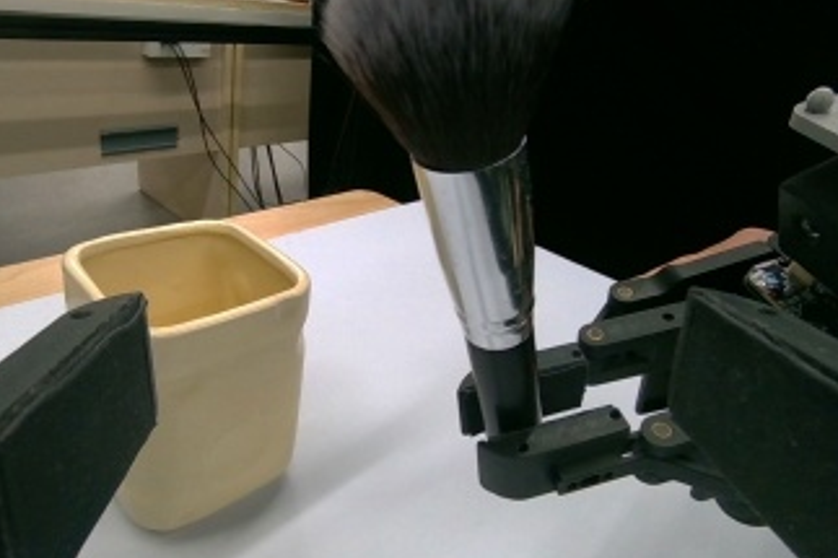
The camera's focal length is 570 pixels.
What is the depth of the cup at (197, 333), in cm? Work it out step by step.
True size ≈ 12.6 cm
Opposite edges: (170, 227), (240, 496)
Size in pixels = √((240 - 170)² + (496 - 227)²) = 278 px
Depth = focal length × true size / size in pixels = 570 × 12.6 / 278 = 25.8 cm
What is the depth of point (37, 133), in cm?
130.9
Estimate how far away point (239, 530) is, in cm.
25.0
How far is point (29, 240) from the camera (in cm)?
170.1
